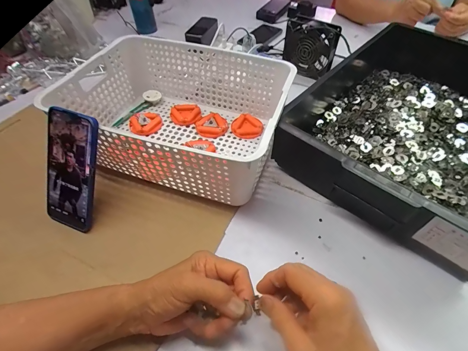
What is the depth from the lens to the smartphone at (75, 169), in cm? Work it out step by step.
Edge pixels: (72, 111), (70, 227)
Physical span across the line of sight ≈ 16.0 cm
Span in the image = √((72 − 70)² + (227 − 111)²) = 116 px
Focal length ≈ 270 px
Depth = focal length × physical span / span in the image = 270 × 16.0 / 116 = 37.2 cm
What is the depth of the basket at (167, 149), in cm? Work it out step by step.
Edge pixels: (35, 97), (265, 163)
Physical span across the line of sight ≈ 42.5 cm
Span in the image = √((265 − 35)² + (163 − 97)²) = 239 px
Depth = focal length × physical span / span in the image = 270 × 42.5 / 239 = 48.0 cm
